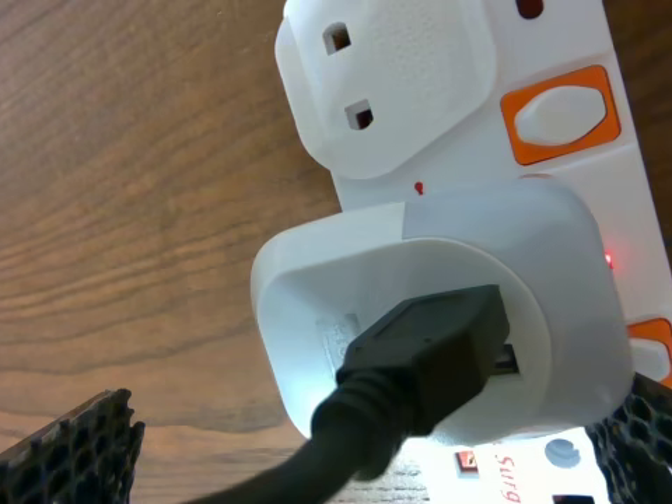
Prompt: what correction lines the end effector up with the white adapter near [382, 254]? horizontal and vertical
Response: For the TCP to aim directly at the white adapter near [382, 254], the required in-plane correction is 0.7 cm right and 3.9 cm up.

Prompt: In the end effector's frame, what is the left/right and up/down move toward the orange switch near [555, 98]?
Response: The gripper is lined up with the orange switch near [555, 98] once it moves 4.3 cm right and 6.1 cm up.

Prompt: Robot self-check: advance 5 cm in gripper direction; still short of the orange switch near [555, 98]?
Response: no

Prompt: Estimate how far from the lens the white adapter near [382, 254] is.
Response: The estimated depth of the white adapter near [382, 254] from the camera is 7.5 cm.

